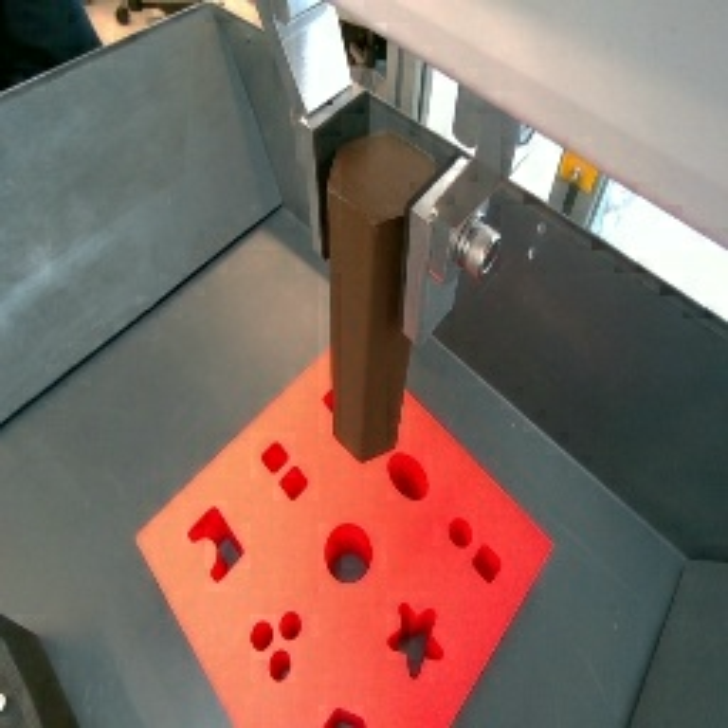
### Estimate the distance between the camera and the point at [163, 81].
48.4 cm

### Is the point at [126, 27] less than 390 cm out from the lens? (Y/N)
Y

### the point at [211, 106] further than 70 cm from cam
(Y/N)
N

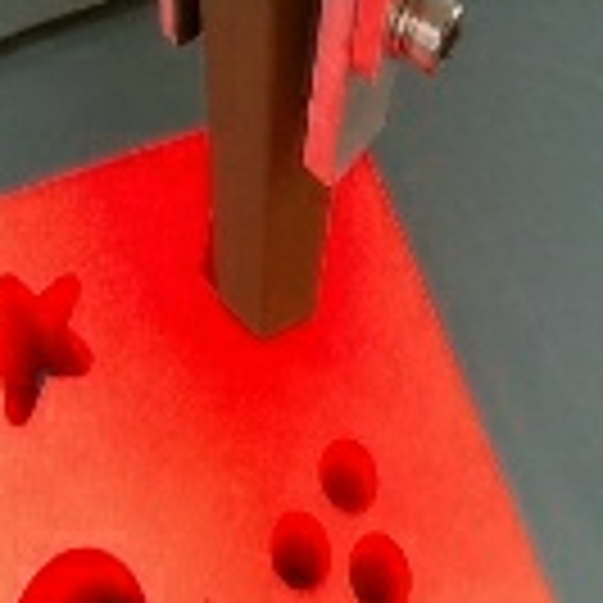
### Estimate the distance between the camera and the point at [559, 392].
26.4 cm

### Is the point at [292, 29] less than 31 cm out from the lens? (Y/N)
Y

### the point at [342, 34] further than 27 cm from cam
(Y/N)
N

